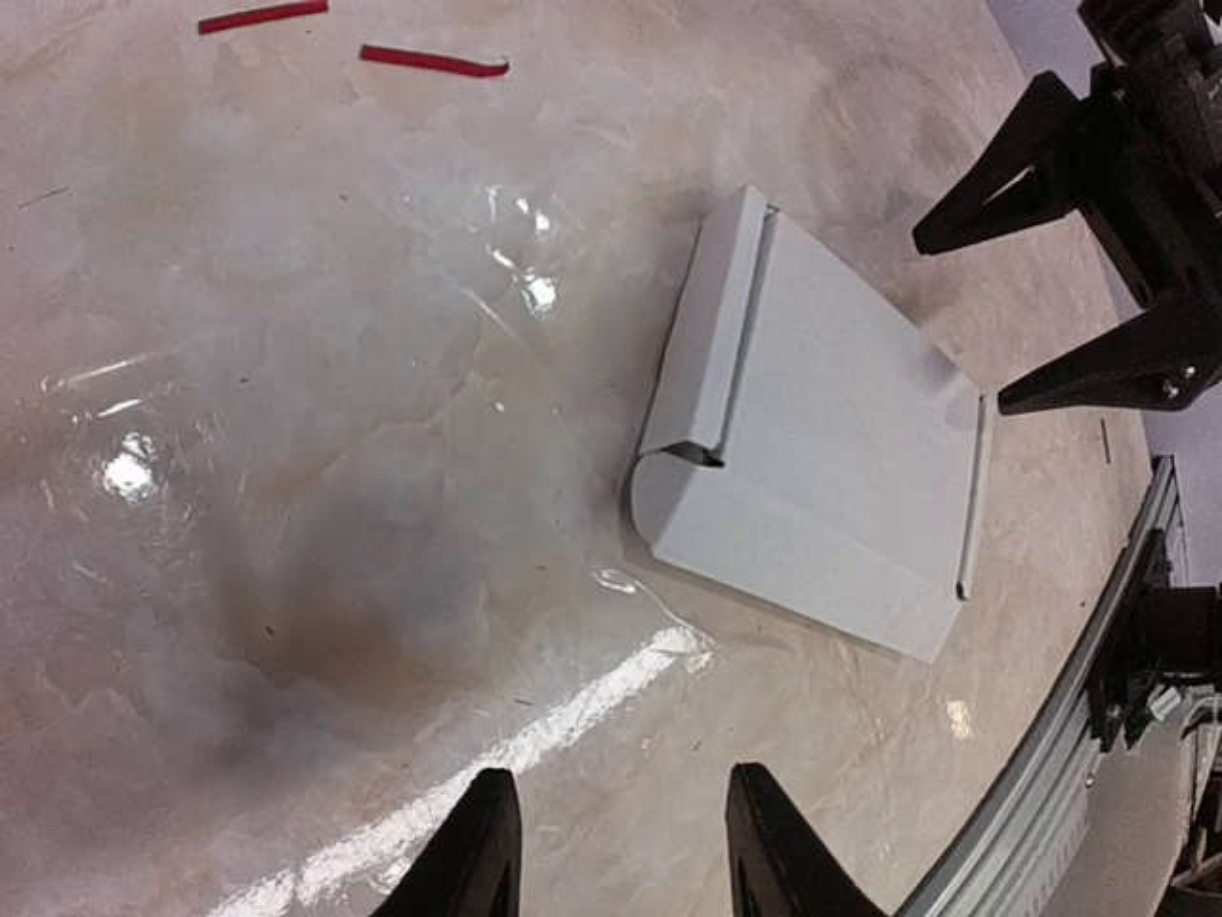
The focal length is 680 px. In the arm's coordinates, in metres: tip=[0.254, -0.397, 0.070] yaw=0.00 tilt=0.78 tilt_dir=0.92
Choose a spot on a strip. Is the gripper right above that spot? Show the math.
Strip: at (384, 56)
Going straight down, the gripper lands at: (482, 713)
Error right in the picture ~ -0.032 m
Error up in the picture ~ 0.164 m
Picture right, in the arm's axes = (cos(yaw), sin(yaw)) = (cos(0.00), sin(0.00)) = (1.000, 0.000)
Picture up, in the arm's axes = (-sin(yaw), cos(yaw)) = (0.000, 1.000)
Move = error right * picture right + error up * picture up = -0.032 * (1.000, 0.000) + 0.164 * (0.000, 1.000) = (-0.032, 0.164) m
Goal = tip + move = (0.254, -0.397) + (-0.032, 0.164) = (0.222, -0.233) m
Length of the move = sqrt((-0.032)**2 + 0.164**2) = 0.167 m
Lined up (within 0.02 m)? 0.167 >= 0.02, so no
